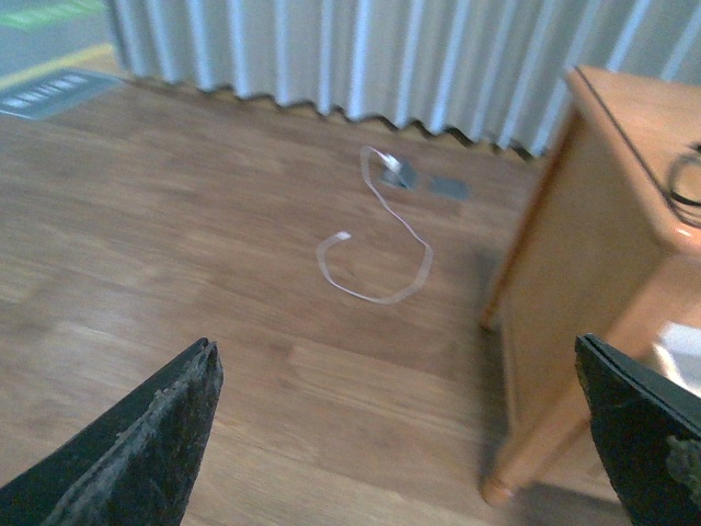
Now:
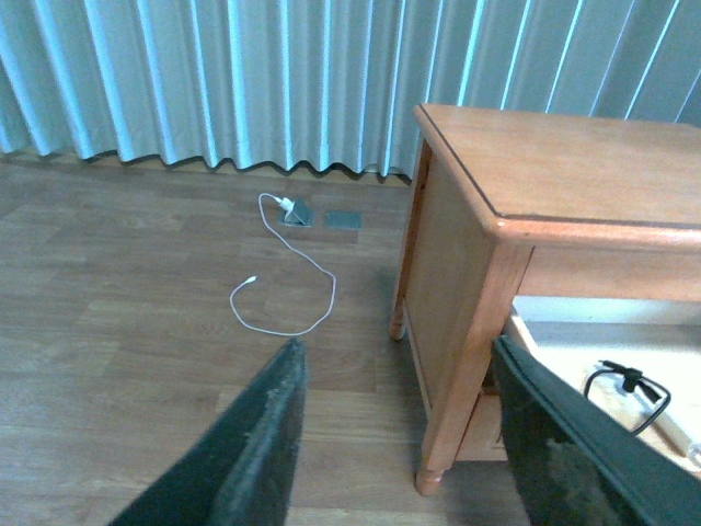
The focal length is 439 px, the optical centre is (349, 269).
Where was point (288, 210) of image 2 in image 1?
[391, 169]
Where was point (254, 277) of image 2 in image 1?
[346, 234]
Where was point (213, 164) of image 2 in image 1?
[322, 111]
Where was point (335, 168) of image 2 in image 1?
[448, 131]
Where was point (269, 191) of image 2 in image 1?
[375, 146]
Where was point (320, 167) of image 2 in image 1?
[432, 128]
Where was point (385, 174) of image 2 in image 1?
[503, 146]
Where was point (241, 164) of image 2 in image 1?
[351, 115]
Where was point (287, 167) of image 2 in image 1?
[398, 123]
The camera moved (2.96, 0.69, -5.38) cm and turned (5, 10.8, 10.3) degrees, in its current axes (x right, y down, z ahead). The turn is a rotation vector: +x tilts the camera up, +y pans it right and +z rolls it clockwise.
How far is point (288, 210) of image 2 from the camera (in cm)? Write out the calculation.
Same point in image 1: (391, 169)
Lens distortion: small
With the camera's turn undone = (391, 169) rotated by (-5, -10.8, -10.3) degrees = (293, 210)
Parallax in x = 293 - 288 = 5 px, too small to triangulate
Depth ≈ 153.0 cm
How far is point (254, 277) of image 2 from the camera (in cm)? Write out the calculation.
Same point in image 1: (346, 234)
Lens distortion: small
With the camera's turn undone = (346, 234) rotated by (-5, -10.8, -10.3) degrees = (260, 281)
Parallax in x = 260 - 254 = 6 px, too small to triangulate
Depth ≈ 120.5 cm
